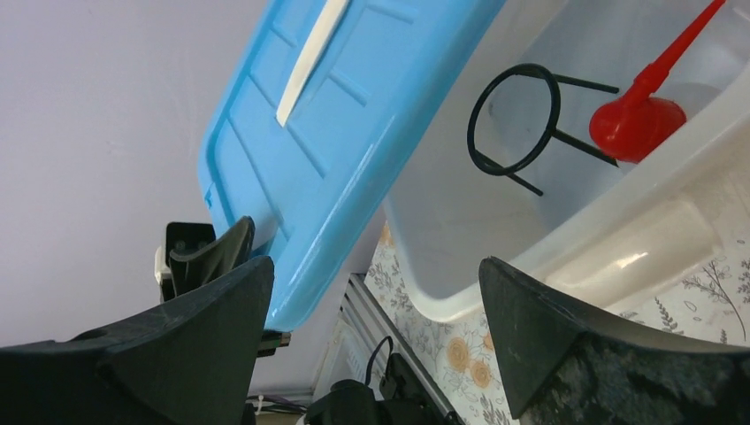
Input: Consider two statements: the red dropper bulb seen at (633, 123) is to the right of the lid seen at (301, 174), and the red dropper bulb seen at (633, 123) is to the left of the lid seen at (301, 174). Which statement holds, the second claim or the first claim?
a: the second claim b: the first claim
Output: b
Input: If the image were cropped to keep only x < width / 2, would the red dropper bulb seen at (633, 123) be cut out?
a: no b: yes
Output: b
